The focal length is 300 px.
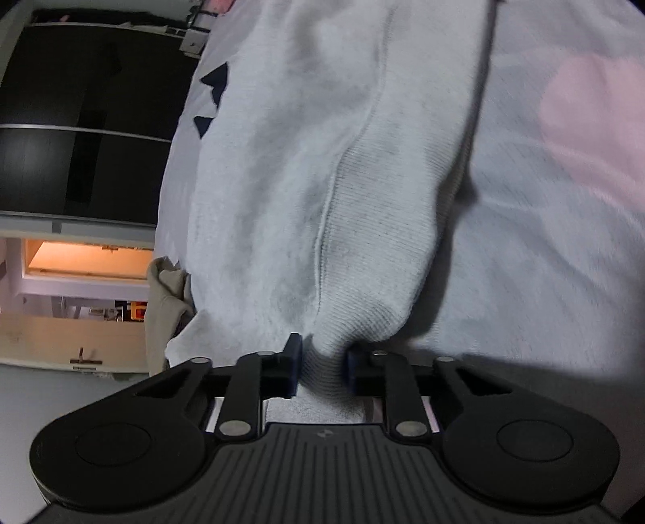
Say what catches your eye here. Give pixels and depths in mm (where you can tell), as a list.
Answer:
- beige garment (165, 306): 468 mm
- white sweatshirt (322, 169)

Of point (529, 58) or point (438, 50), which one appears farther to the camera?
point (438, 50)

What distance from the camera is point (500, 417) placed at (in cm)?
5.9

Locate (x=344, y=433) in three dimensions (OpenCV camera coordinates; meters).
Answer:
(0.004, 0.038, 0.061)

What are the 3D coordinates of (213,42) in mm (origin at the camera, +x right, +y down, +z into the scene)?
(-435, -873, 858)

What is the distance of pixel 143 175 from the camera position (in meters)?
1.903

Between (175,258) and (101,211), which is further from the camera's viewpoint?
(101,211)

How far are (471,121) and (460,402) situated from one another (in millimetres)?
106

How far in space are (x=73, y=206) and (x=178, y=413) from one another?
256.2cm

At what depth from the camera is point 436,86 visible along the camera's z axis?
4.37 inches

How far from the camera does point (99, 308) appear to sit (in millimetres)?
2668

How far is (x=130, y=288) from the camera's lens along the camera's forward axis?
276.6cm

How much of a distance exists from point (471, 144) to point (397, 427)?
10.9 centimetres

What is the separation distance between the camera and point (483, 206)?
0.106 metres

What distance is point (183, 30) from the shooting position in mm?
1470

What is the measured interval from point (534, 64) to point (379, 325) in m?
0.131

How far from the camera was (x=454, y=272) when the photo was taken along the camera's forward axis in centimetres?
11.5

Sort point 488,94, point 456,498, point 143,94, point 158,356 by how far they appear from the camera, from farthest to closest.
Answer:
1. point 143,94
2. point 158,356
3. point 488,94
4. point 456,498
